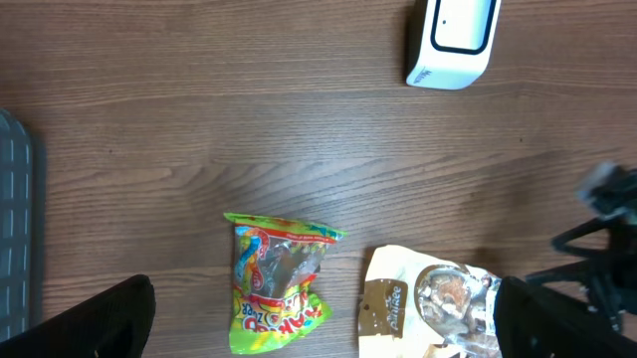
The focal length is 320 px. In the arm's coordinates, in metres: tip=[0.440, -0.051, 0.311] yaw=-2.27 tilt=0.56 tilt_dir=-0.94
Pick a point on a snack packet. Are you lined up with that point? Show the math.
Snack packet: at (282, 245)
Spot straight below the gripper: (282, 228)
Offset right in the picture: about -0.001 m
Offset up in the picture: about -0.018 m
Picture right, in the arm's axes = (cos(yaw), sin(yaw)) = (cos(-2.27), sin(-2.27)) = (-0.644, -0.765)
Picture up, in the arm's axes = (-sin(yaw), cos(yaw)) = (0.765, -0.644)
Move = offset right * picture right + offset up * picture up = -0.001 * (-0.644, -0.765) + (-0.018) * (0.765, -0.644) = (-0.013, 0.012) m
New position = tip + move = (0.440, -0.051) + (-0.013, 0.012) = (0.427, -0.039) m
Distance to move = sqrt((-0.013)^2 + 0.012^2) = 0.018 m
Lined up (within 0.02 m)? 0.018 < 0.02, so yes
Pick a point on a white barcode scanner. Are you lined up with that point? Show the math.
White barcode scanner: at (452, 26)
Spot straight below the gripper: (282, 228)
Offset right in the picture: about 0.190 m
Offset up in the picture: about 0.238 m
Picture right, in the arm's axes = (cos(yaw), sin(yaw)) = (cos(-2.27), sin(-2.27)) = (-0.644, -0.765)
Picture up, in the arm's axes = (-sin(yaw), cos(yaw)) = (0.765, -0.644)
Move = offset right * picture right + offset up * picture up = 0.190 * (-0.644, -0.765) + 0.238 * (0.765, -0.644) = (0.060, -0.299) m
New position = tip + move = (0.440, -0.051) + (0.060, -0.299) = (0.500, -0.350) m
Distance to move = sqrt(0.060^2 + (-0.299)^2) = 0.305 m
Lined up (within 0.02 m)? 0.305 >= 0.02, so no
